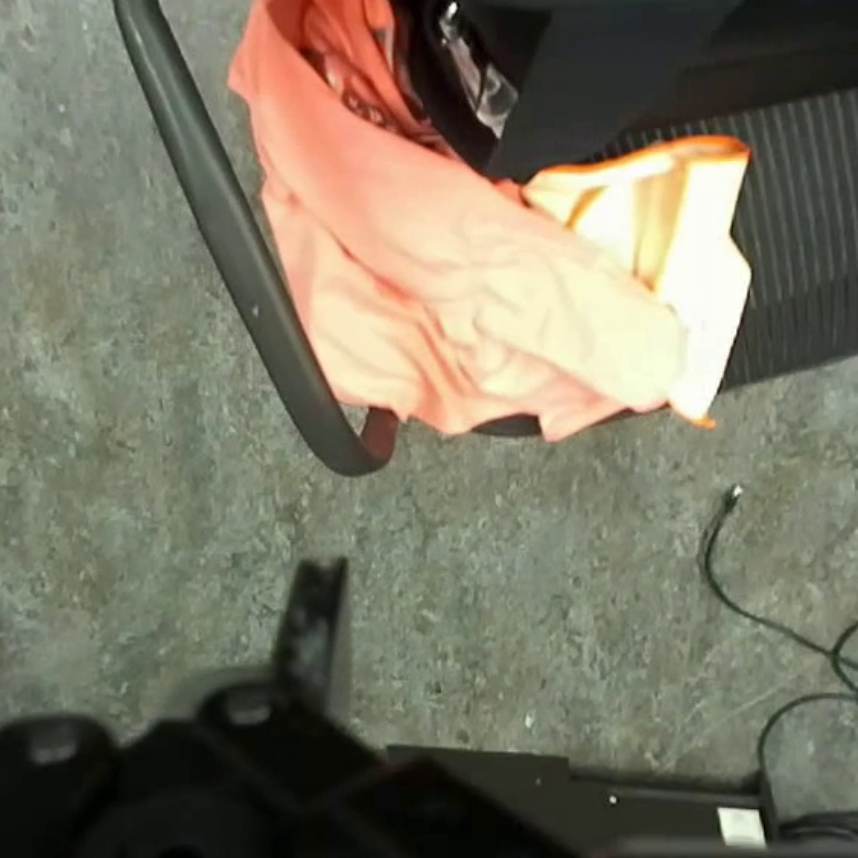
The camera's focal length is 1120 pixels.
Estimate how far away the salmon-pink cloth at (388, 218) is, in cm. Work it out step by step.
Actual size ≈ 39.6 cm
Edges: (237, 52), (579, 427)
Size in the image = √((579 - 237)² + (427 - 52)²) = 508 px
Depth = focal length · actual size / size in the image = 1120 · 39.6 / 508 = 87.3 cm
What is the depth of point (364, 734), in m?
1.840
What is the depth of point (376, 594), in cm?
168.0
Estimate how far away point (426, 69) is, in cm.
68.9
